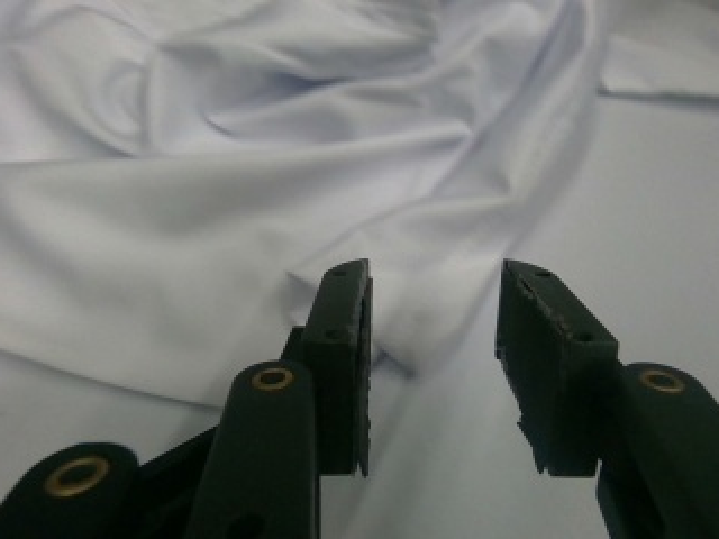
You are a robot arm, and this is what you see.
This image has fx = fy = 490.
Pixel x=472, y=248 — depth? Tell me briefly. Roughly 16.4 centimeters.
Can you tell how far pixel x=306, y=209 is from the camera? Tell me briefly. I'd estimate 16.7 centimeters.
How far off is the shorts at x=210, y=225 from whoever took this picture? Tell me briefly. 16.3 centimeters, roughly.
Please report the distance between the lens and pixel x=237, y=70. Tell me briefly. Somewhere near 18.9 centimeters.
